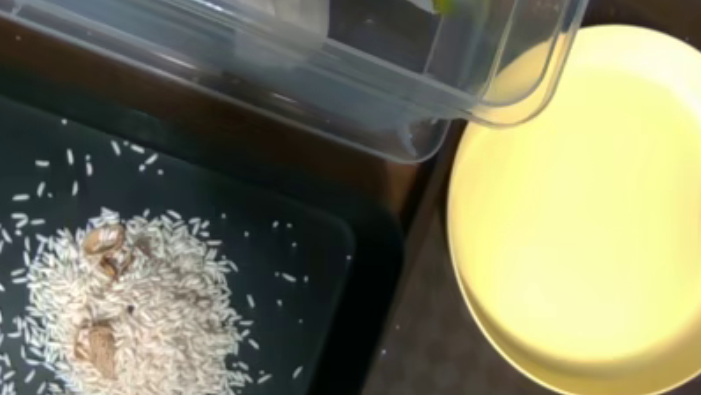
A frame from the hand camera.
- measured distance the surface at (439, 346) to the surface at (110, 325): 16.0 cm
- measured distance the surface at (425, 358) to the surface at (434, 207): 7.6 cm
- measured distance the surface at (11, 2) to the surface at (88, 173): 8.1 cm
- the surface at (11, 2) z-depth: 23.6 cm
